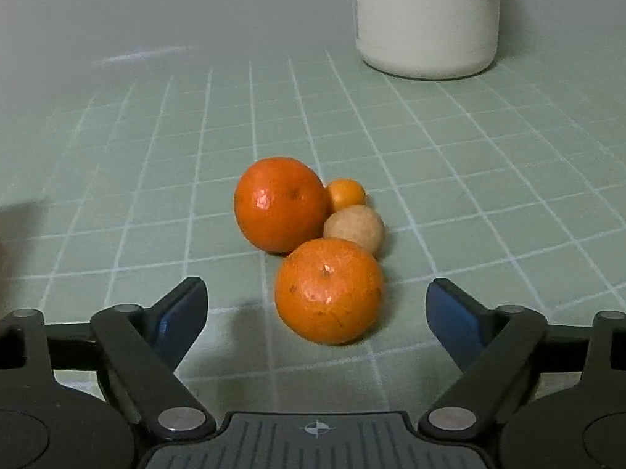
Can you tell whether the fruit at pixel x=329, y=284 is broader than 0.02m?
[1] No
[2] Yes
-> 2
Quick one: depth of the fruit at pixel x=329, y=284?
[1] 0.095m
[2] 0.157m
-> 2
